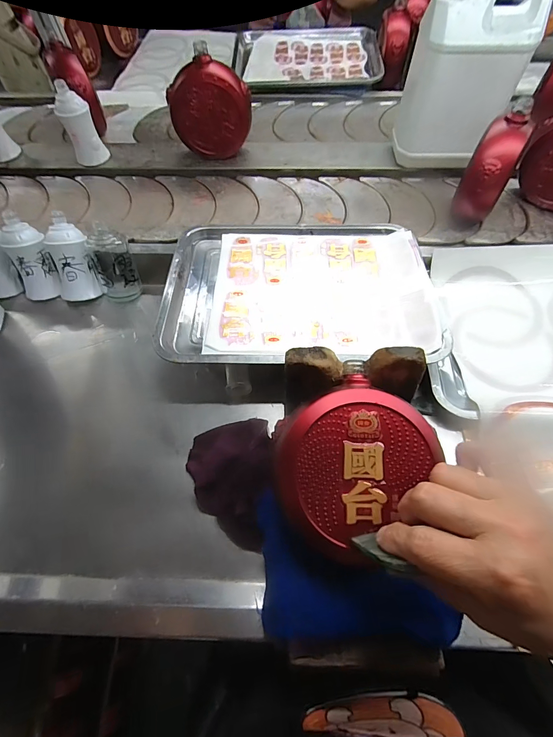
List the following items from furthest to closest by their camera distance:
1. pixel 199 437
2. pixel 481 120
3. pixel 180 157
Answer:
pixel 180 157 → pixel 481 120 → pixel 199 437

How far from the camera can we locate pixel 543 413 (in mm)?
385

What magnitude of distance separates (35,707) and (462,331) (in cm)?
75.9

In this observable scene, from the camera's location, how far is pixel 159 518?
13.97 inches

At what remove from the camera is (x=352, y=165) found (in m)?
0.639

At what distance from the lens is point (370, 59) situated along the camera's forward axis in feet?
2.699

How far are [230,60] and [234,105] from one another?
0.422 metres

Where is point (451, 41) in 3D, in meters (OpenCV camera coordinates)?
(0.245, -0.459, 0.474)

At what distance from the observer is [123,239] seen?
49.2cm

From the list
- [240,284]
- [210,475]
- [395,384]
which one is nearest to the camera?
[395,384]

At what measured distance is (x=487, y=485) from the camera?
199 millimetres

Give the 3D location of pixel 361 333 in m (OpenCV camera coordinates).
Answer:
(0.104, -0.043, 0.413)

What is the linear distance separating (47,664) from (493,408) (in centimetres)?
68.4

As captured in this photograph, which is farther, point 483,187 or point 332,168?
point 332,168

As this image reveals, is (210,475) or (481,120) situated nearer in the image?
(210,475)

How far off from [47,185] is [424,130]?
0.687m

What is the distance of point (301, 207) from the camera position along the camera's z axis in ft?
1.958

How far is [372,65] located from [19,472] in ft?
3.864

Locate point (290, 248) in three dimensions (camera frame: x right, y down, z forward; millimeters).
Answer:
(21, -178, 501)

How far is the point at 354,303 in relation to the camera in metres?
0.441

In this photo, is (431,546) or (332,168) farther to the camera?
(332,168)

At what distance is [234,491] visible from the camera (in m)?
0.339

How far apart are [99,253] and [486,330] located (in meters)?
0.570
